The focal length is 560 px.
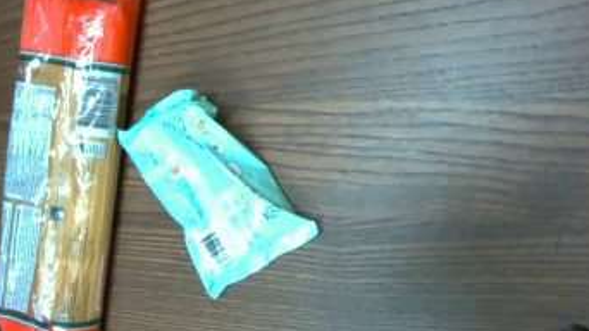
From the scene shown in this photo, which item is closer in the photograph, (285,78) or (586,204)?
(586,204)

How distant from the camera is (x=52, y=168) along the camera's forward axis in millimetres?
372

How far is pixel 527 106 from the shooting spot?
32.9 cm

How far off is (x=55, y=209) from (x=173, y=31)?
0.480 feet

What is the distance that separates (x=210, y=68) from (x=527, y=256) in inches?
9.18

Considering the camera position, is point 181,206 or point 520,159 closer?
point 520,159

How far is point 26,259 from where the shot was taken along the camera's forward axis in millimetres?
381

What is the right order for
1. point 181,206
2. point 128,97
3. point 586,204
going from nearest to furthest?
point 586,204 → point 181,206 → point 128,97

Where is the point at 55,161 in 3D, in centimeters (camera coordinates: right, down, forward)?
(-16.1, -0.3, 37.1)

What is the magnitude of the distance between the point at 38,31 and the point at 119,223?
0.144 metres

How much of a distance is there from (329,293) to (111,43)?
0.218 metres

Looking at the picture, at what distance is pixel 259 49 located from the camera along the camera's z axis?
1.219 ft

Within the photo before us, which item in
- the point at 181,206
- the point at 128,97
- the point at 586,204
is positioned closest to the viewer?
the point at 586,204

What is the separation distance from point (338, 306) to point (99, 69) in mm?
220

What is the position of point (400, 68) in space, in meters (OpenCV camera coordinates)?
(0.065, -0.061, 0.347)

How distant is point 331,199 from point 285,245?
0.138 feet

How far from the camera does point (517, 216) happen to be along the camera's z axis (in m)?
0.333

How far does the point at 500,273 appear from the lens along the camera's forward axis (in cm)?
33.7

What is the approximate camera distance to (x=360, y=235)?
0.358 metres

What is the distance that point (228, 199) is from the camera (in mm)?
353

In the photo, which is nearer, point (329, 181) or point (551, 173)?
point (551, 173)

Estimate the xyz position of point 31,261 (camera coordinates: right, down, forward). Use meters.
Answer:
(-0.181, 0.066, 0.380)

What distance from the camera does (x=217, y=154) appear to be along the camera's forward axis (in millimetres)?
355
